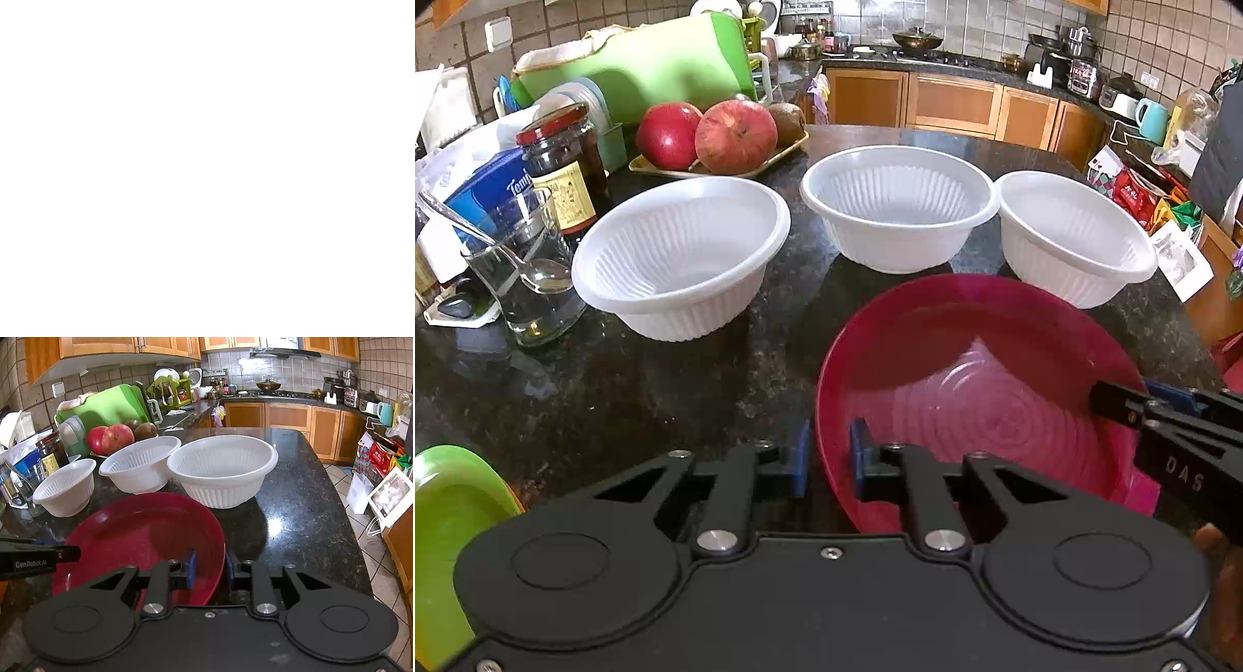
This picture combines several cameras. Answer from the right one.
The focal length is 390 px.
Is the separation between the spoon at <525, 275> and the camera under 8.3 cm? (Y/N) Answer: N
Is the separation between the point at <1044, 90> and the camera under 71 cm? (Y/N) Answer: N
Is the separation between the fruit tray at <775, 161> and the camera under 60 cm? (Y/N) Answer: Y
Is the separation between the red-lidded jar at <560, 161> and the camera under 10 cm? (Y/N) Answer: N
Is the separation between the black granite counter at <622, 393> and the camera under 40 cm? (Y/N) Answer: Y
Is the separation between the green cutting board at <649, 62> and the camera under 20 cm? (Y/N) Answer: N
